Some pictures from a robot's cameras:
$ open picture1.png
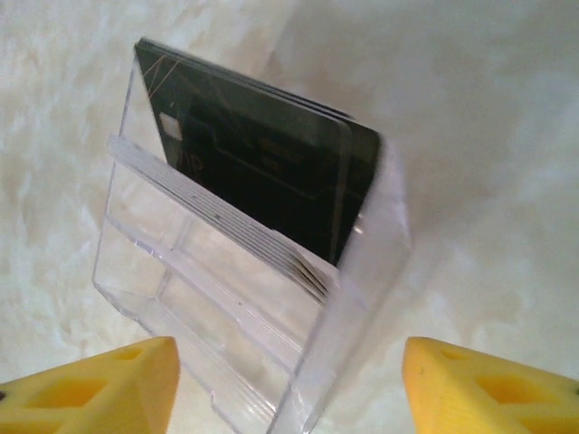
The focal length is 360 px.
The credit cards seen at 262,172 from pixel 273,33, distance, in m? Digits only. 0.102
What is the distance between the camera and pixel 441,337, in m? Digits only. 0.129
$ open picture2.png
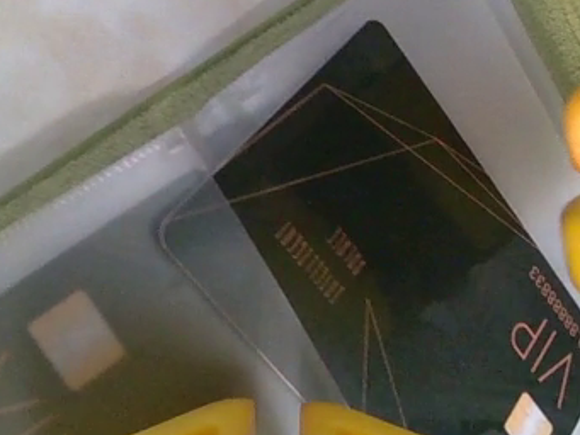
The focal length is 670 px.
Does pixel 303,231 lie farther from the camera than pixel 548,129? nope
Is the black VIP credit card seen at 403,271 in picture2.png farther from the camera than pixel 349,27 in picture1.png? nope
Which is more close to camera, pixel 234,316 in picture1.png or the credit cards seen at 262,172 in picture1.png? credit cards seen at 262,172 in picture1.png
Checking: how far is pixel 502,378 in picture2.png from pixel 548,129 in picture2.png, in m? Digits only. 0.056
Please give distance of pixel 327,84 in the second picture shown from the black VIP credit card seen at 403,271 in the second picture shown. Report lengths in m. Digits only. 0.036
